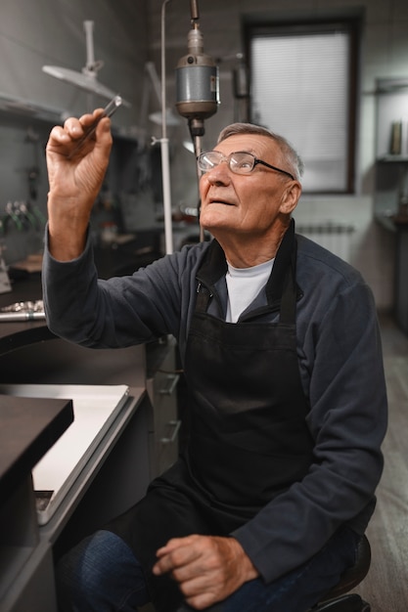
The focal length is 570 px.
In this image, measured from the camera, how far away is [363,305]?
3.65ft

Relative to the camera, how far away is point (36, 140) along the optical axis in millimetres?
2895

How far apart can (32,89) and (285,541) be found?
2648 millimetres

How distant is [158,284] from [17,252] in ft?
5.24

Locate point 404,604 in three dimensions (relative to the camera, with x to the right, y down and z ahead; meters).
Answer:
(0.60, 0.90, 1.71)

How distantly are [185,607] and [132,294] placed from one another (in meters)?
0.65

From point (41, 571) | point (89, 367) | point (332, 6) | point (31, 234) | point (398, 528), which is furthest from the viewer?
point (332, 6)

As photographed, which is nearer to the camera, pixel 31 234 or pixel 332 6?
pixel 31 234

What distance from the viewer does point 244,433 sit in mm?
1179

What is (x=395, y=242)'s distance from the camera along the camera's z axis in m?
5.20

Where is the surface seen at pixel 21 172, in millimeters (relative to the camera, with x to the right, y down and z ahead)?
(-897, -655, 2787)

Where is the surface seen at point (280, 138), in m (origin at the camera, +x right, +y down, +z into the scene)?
(0.17, -0.38, 1.28)

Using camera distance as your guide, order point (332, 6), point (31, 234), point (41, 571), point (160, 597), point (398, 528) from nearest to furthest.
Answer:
point (41, 571), point (160, 597), point (398, 528), point (31, 234), point (332, 6)

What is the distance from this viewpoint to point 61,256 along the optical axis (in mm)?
1083

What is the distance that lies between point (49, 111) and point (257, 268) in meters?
1.85

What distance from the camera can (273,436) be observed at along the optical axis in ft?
3.81

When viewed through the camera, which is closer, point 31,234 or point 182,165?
point 31,234

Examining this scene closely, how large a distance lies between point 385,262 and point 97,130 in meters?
4.68

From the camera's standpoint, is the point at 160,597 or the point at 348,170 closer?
the point at 160,597

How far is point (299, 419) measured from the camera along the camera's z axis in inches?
45.3

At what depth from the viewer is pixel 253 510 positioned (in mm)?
1180

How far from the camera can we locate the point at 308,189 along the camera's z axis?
5.50 m

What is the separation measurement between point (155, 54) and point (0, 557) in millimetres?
5240
